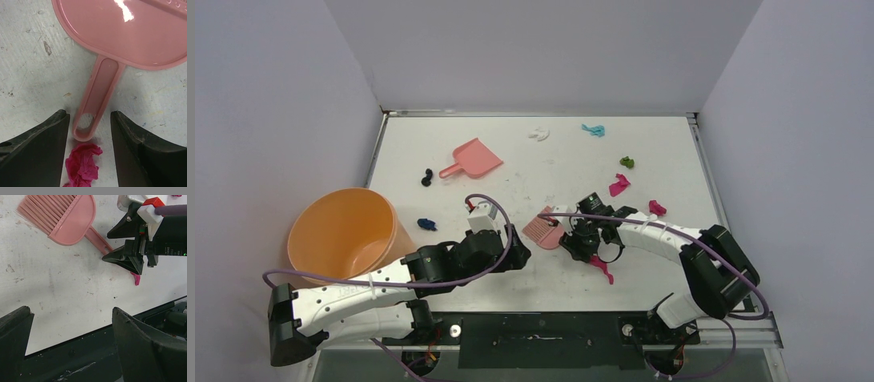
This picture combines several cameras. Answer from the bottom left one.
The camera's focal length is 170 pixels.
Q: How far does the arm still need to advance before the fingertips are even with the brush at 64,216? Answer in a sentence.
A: To be level with the brush at 64,216, the gripper must still advance 20.7 cm.
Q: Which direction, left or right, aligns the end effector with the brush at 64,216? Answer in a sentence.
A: With the gripper as reference, the brush at 64,216 sits to the left.
